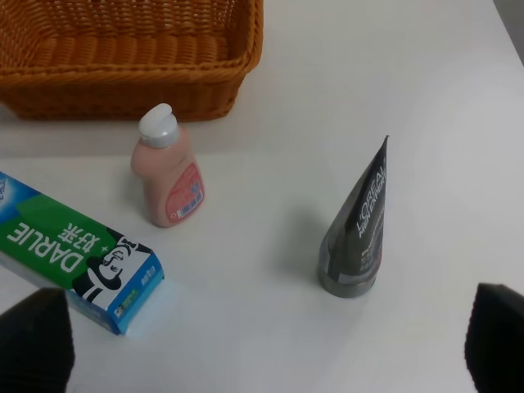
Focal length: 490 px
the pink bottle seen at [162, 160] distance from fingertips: 11 inches
